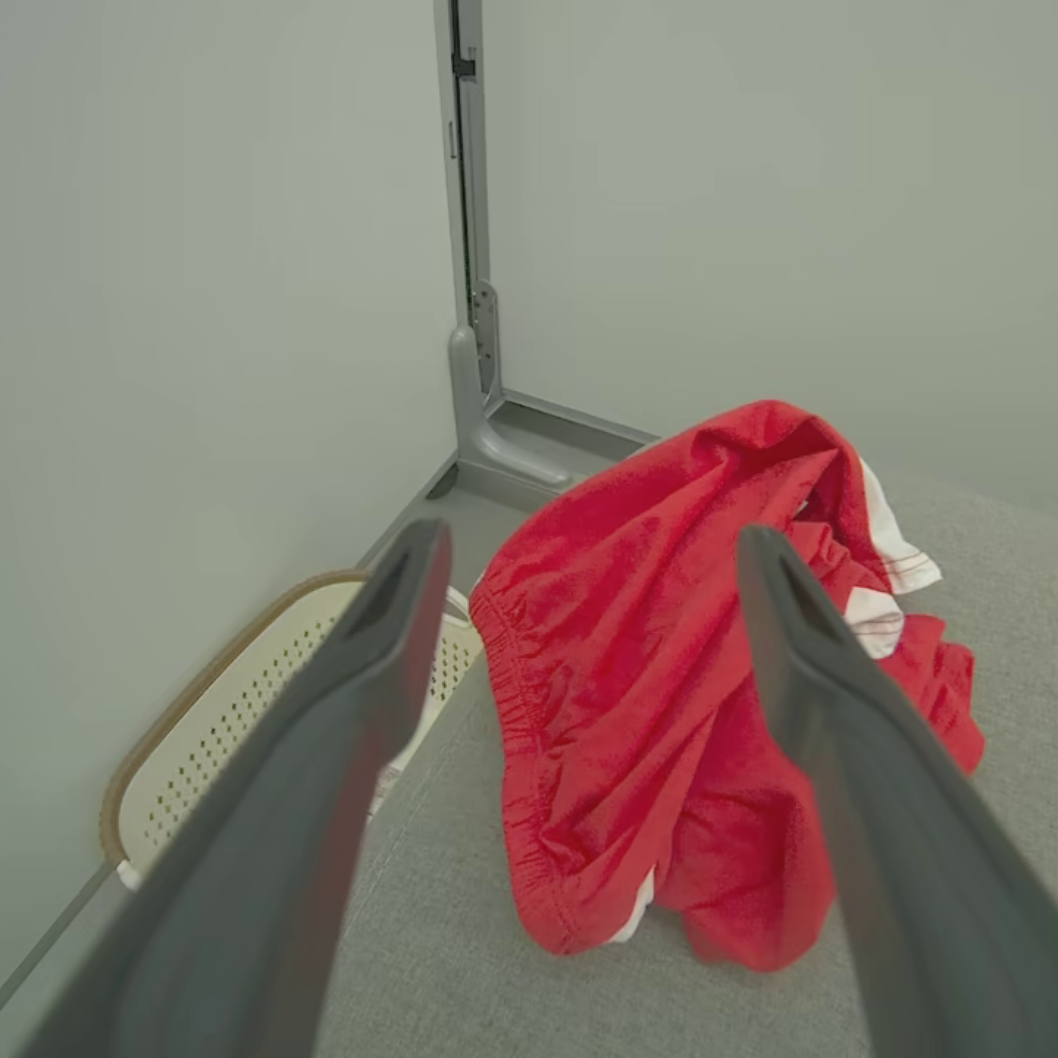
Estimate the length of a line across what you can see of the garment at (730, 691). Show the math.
Real size: about 21.3 cm
Edges: (693, 428), (770, 969)
Apparent size = sqrt((770 - 693)^2 + (969 - 428)^2) = 546 px
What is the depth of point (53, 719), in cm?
47.8
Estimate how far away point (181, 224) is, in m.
0.46
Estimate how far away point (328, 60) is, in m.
0.53
